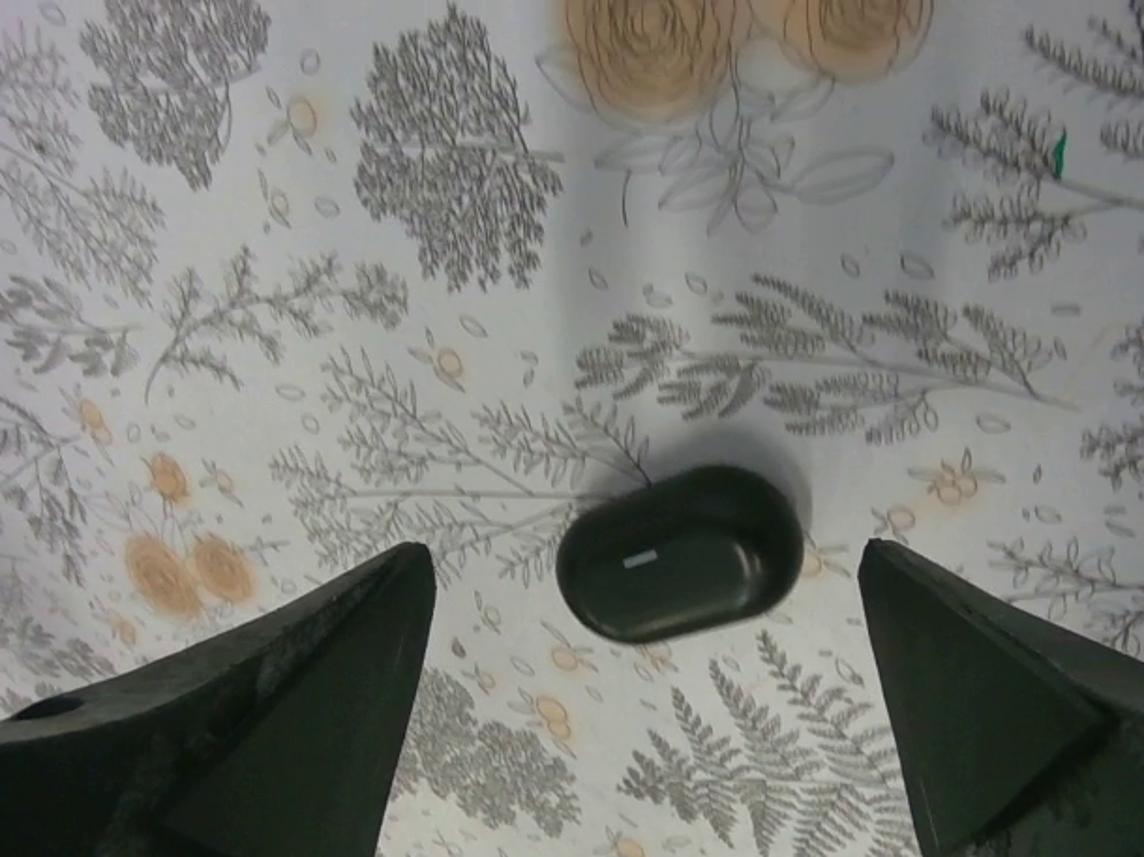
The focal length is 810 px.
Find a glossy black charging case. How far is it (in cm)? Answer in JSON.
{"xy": [679, 561], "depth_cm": 18.9}
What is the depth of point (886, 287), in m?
0.167
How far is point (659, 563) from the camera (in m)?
0.191
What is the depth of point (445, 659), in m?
0.274
